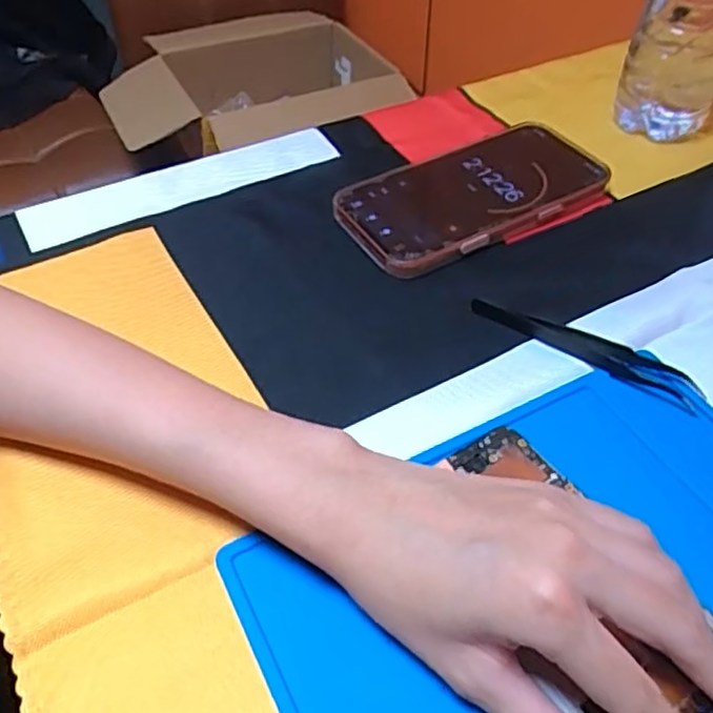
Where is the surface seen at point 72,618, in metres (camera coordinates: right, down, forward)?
(-0.105, 0.097, 0.251)

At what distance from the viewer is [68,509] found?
0.284 m

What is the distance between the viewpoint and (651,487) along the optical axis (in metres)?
0.294

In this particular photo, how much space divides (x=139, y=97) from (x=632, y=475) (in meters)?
0.871

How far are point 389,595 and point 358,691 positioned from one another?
41 mm

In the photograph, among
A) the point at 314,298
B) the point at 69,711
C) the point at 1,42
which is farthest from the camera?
the point at 1,42

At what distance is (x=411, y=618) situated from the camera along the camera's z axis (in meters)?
0.220

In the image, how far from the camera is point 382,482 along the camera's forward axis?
9.54 inches

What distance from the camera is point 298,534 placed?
23.9cm

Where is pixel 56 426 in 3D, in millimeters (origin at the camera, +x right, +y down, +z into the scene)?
(-120, 28, 272)

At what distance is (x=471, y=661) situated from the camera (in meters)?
0.214

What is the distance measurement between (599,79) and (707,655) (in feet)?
1.455

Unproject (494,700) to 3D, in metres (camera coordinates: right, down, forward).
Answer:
(0.044, 0.109, 0.214)

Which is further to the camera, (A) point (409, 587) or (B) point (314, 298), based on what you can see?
(B) point (314, 298)

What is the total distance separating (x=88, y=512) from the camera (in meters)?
0.283

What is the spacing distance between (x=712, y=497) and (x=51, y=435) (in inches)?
10.95

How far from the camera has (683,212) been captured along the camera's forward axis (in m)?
0.421

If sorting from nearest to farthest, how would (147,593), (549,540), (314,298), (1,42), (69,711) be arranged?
(549,540), (69,711), (147,593), (314,298), (1,42)

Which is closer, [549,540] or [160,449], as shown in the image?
[549,540]

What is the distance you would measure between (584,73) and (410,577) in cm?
45.5

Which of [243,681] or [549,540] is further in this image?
[243,681]

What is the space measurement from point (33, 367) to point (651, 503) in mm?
264

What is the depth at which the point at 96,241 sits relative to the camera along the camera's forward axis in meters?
0.403
